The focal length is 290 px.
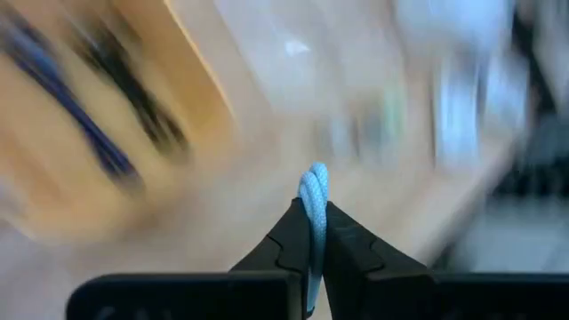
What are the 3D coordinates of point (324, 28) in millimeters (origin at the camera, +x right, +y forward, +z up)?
(47, 362, 169)

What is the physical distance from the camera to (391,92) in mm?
403

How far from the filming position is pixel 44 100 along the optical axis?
0.756 feet

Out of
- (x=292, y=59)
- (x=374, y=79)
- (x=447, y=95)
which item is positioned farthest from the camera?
(x=447, y=95)

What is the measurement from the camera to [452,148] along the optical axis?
0.429 meters

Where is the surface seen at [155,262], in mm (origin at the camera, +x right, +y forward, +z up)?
(-118, 256, -90)

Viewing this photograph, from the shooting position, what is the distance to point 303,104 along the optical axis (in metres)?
0.339

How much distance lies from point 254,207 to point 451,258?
1.044 feet

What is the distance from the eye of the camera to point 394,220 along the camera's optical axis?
0.383m

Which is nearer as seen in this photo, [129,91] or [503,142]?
[129,91]

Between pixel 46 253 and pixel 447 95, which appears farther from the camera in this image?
pixel 447 95

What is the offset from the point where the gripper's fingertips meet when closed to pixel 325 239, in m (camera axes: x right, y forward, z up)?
(0.001, -0.024, -0.004)

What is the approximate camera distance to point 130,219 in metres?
0.251

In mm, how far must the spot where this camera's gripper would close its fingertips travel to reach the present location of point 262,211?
201

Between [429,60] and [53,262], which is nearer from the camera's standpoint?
[53,262]

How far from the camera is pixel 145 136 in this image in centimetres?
26.1

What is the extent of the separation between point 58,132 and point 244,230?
18.2 centimetres

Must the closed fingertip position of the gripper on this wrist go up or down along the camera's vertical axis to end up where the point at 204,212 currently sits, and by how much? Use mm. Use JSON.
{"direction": "down", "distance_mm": 30}

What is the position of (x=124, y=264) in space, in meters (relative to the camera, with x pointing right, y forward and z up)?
(-0.140, 0.246, -0.088)

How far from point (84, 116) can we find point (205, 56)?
12.4cm

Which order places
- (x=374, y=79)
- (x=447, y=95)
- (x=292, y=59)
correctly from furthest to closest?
1. (x=447, y=95)
2. (x=374, y=79)
3. (x=292, y=59)

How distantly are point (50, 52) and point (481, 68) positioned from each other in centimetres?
60.5

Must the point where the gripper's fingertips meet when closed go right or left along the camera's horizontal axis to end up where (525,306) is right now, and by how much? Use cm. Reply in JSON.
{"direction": "right", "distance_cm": 2.0}

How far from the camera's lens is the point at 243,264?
0.061 m

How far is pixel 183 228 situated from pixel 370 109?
27.1 cm

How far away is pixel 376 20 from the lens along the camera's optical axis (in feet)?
1.327

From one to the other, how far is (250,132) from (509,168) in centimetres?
48.7
